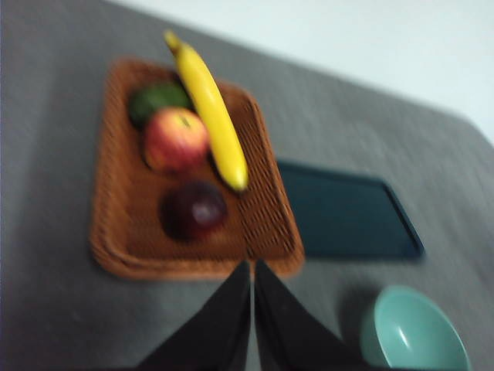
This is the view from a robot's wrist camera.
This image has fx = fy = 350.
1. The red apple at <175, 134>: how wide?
68 mm
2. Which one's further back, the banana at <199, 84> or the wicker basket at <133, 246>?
The banana
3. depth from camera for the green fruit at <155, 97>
401 mm
